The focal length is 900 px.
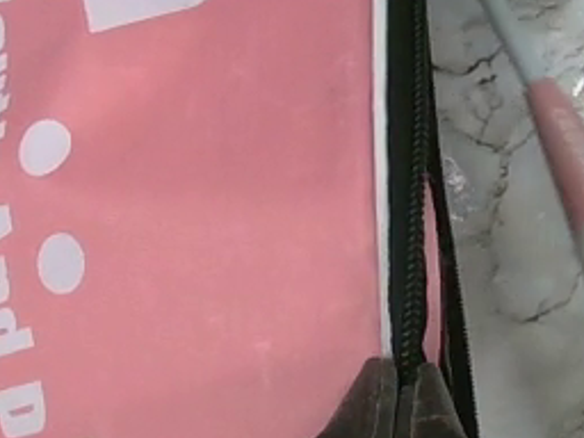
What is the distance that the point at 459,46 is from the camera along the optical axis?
12.46 inches

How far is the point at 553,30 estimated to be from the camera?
0.315 meters

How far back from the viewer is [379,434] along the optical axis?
108 millimetres

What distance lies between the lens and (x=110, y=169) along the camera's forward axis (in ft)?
0.858

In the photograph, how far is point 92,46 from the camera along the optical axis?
0.279 m

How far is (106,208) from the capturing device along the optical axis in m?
0.258

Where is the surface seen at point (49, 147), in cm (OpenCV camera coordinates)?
(-6.9, -2.0, 27.7)

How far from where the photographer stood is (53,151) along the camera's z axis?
0.275 meters

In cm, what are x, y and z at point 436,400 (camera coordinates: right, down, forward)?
(2.0, 2.5, 12.2)

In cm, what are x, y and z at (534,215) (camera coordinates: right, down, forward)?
(8.5, -0.1, 30.6)

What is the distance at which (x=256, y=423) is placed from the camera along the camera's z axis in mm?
210

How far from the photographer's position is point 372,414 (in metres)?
0.117
